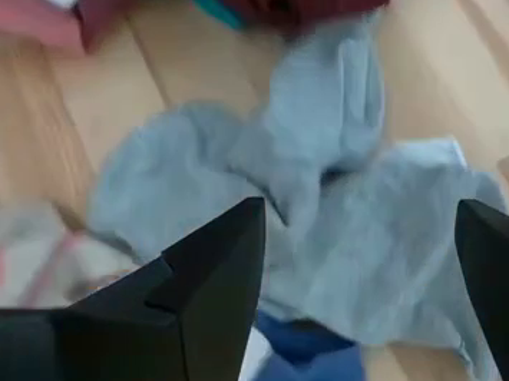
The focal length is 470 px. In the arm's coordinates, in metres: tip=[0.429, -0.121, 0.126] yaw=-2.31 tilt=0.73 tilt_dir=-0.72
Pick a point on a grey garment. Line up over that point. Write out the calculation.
Grey garment: pixel (330, 189)
Where the gripper would land: (350, 262)
Error right in the picture ≈ -0.008 m
Error up in the picture ≈ 0.031 m
Picture right, in the arm's axes = (cos(yaw), sin(yaw)) = (cos(-2.31), sin(-2.31)) = (-0.674, -0.739)
Picture up, in the arm's axes = (-sin(yaw), cos(yaw)) = (0.739, -0.674)
Move = error right × picture right + error up × picture up = -0.008 × (-0.674, -0.739) + 0.031 × (0.739, -0.674) = (0.028, -0.015) m
Target = tip + move = (0.429, -0.121) + (0.028, -0.015) = (0.457, -0.136) m
Distance to move = √(0.028² + (-0.015)²) = 0.032 m
Lined up before moving (within 0.02 m)? 0.032 ≥ 0.02, so no
